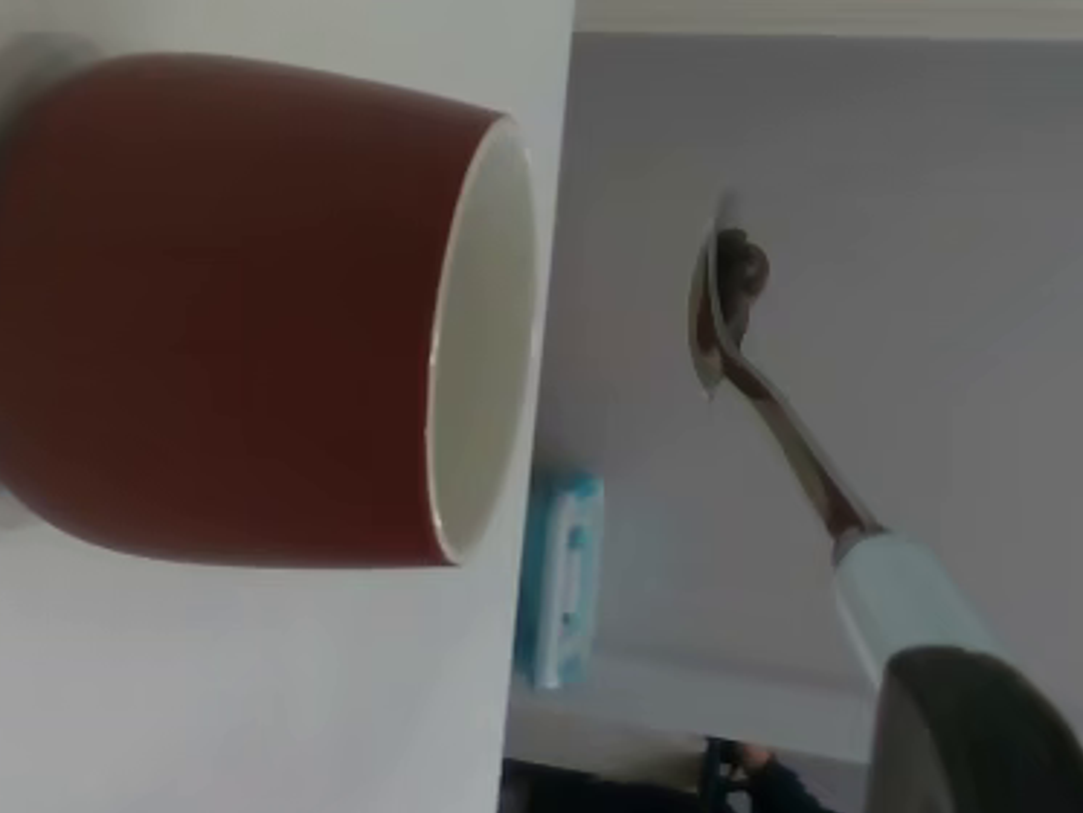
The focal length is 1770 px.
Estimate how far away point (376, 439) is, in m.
0.29
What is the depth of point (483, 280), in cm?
34.7
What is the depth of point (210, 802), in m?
0.46
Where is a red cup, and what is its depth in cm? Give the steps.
Location: (213, 315)
Endpoints: (214, 565), (272, 66)
Apparent span = √((272 − 214)² + (565 − 66)²) = 502 px
Actual span ≈ 8.9 cm
Distance = focal length × actual span / apparent span = 1770 × 8.9 / 502 = 31.4 cm
